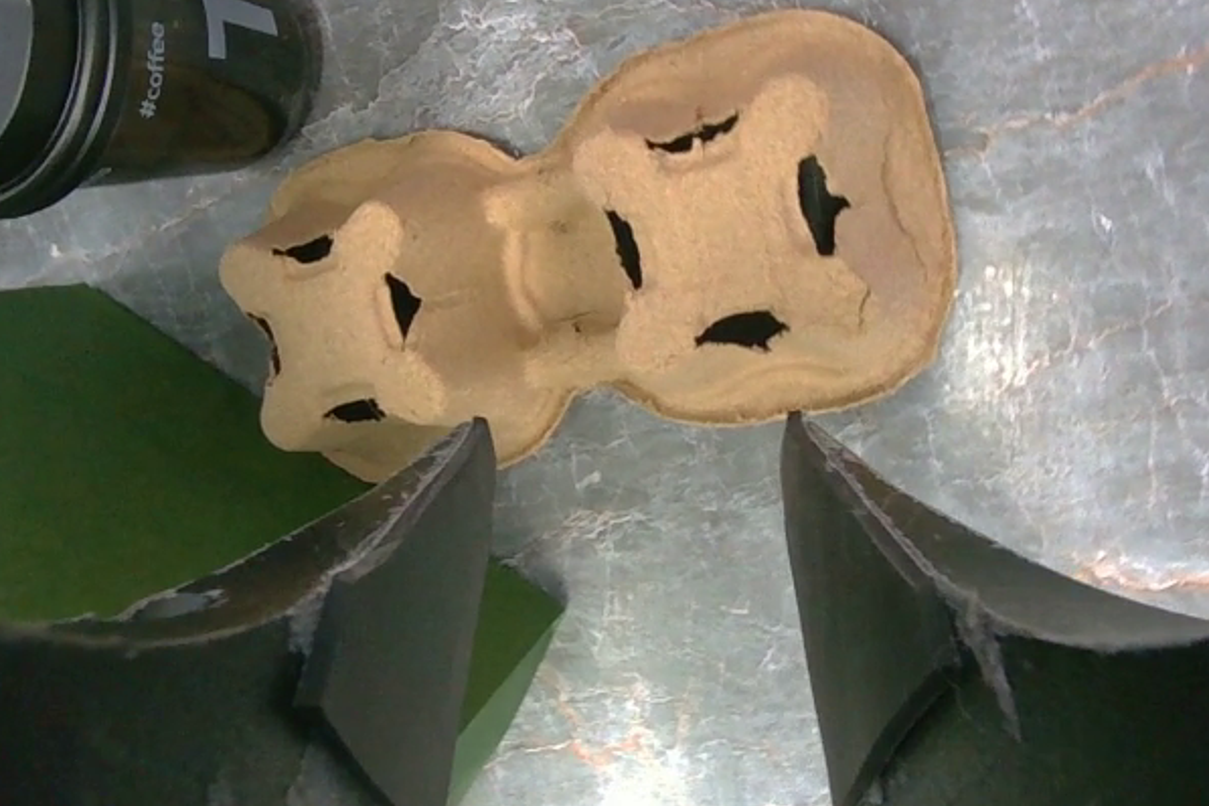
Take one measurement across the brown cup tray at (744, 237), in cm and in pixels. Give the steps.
True size ≈ 18.6 cm
Edges: (266, 339), (942, 177)
Size in the image = √((942 − 266)² + (339 − 177)²) = 695 px
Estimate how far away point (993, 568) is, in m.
0.085
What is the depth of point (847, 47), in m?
0.223
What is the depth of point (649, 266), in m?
0.207
